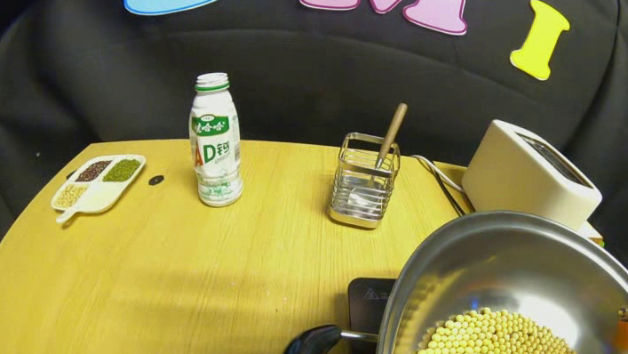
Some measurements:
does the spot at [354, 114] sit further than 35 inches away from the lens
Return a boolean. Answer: false
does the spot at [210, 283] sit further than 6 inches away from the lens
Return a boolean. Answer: true
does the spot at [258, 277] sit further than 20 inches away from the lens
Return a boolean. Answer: false
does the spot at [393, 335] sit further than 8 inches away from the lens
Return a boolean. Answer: false
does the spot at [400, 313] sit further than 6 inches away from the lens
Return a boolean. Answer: false
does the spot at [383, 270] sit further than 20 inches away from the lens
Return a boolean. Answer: false
